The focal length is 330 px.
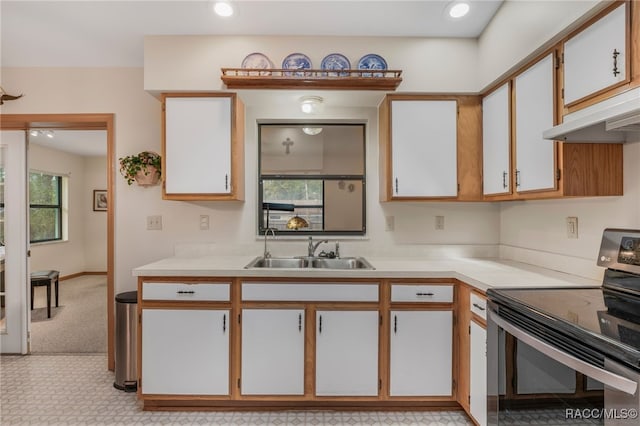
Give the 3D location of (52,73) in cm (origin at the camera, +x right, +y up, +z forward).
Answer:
(-220, 115, 273)

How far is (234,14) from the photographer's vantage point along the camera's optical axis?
6.68 feet

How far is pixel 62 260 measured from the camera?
19.9 feet

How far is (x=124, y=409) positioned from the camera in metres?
2.15

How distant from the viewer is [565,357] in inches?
42.7

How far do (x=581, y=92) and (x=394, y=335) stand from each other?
1592 millimetres

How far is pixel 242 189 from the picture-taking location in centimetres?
255

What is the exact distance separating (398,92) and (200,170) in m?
1.51

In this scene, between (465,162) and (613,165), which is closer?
(613,165)

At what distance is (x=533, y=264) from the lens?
2234 mm

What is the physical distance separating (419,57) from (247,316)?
2106 millimetres

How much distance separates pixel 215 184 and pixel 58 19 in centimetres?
144

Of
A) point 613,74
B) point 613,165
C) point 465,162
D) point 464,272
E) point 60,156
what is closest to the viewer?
point 613,74

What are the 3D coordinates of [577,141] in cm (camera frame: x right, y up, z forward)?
(121, 34, 156)

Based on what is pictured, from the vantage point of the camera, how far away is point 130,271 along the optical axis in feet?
8.87

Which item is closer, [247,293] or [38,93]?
[247,293]

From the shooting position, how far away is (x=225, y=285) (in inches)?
81.5

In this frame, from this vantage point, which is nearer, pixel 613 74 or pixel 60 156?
pixel 613 74

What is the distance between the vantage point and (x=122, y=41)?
238 centimetres

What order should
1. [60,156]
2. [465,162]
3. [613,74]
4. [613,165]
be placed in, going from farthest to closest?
[60,156]
[465,162]
[613,165]
[613,74]

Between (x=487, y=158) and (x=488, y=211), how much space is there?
1.87 feet

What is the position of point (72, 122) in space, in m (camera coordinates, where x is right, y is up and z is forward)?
(-2.04, 0.74, 2.74)

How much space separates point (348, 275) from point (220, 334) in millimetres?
879
